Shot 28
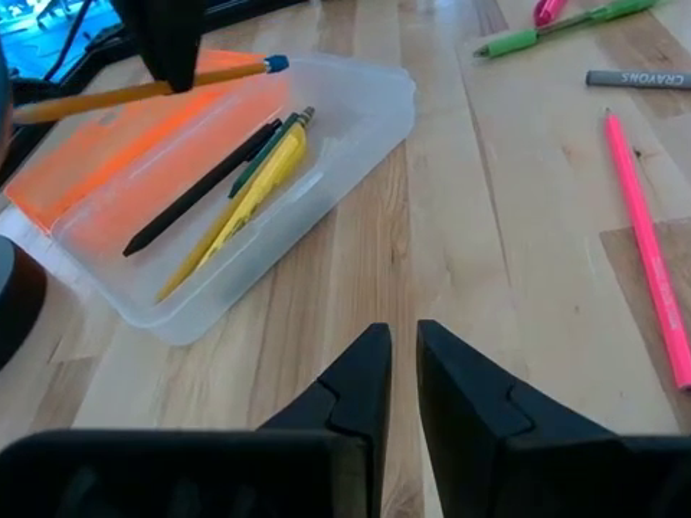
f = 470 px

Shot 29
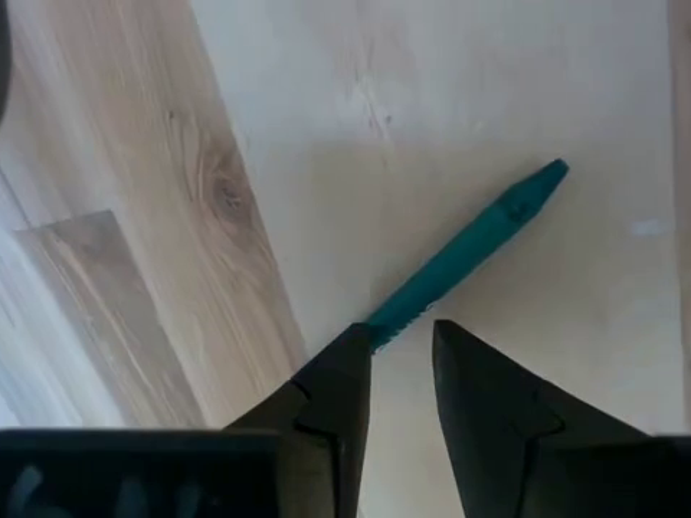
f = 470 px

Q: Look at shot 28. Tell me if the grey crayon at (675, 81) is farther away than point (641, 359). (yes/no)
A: Yes.
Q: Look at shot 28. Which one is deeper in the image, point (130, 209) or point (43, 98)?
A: point (43, 98)
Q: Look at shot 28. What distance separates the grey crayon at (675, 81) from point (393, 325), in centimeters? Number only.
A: 21.7
